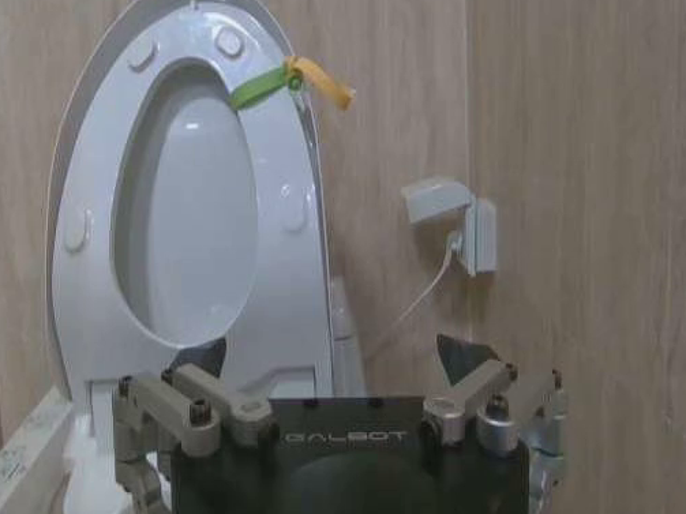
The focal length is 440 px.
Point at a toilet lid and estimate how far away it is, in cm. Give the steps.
Pixel: (186, 235)
Opposite edges: (50, 193), (318, 181)
Apparent size = sqrt((318 - 50)^2 + (193 - 181)^2) = 268 px
Real size: about 36.9 cm
Distance = focal length * real size / apparent size = 440 * 36.9 / 268 = 60.6 cm
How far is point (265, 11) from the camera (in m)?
0.630
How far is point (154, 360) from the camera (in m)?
0.588
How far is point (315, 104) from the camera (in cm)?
90.6
